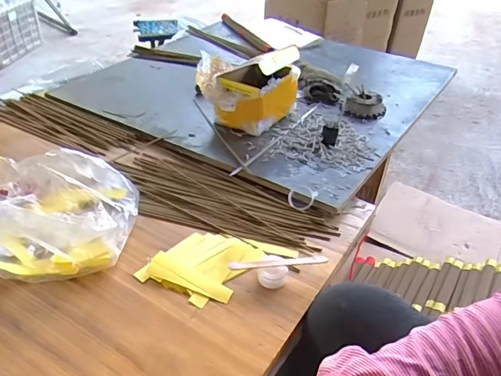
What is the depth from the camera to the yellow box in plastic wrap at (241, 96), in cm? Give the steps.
Opposite edges: (196, 83), (298, 83)
Physical span across the view ~ 19.7 cm
Span in the image = 298 - 196 = 102 px
Focal length ~ 440 px
Distance from the camera = focal length * physical span / span in the image = 440 * 19.7 / 102 = 85.0 cm
